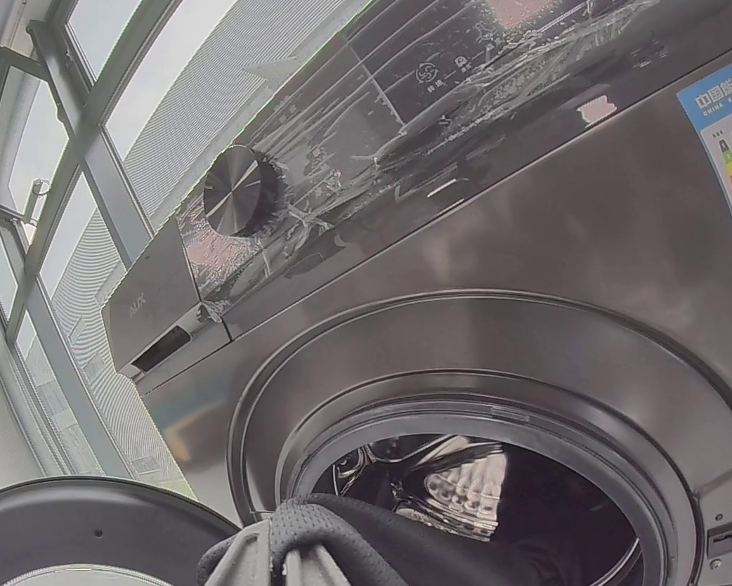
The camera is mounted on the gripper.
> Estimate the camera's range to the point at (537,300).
180 mm
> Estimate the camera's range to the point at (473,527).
538 mm
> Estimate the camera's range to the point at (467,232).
184 mm
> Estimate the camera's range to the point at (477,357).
206 mm
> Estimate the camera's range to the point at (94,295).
1623 mm
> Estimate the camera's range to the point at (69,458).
2350 mm
